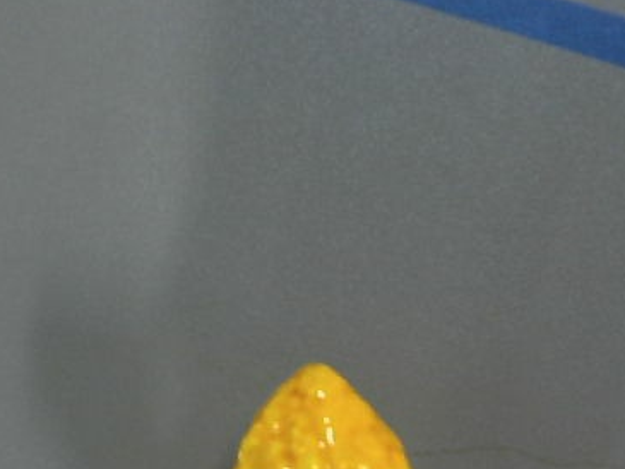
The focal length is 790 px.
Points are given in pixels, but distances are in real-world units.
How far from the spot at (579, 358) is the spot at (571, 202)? 3.5 cm
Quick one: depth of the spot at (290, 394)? 14.6 cm
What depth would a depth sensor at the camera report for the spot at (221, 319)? 18.1 cm
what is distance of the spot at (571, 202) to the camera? 18.2 cm
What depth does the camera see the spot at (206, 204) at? 18.0 cm
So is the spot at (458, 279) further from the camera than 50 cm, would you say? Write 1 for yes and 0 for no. 0
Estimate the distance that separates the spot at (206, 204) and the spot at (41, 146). 4.0 cm
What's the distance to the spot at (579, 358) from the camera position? 18.2 cm
